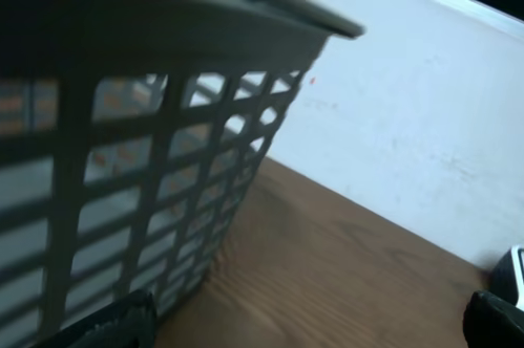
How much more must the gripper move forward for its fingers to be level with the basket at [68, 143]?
Estimated 2.1 centimetres.
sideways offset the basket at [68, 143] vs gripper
Probably 6.8 centimetres left.
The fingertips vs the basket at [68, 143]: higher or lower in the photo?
The fingertips are lower in the photo.
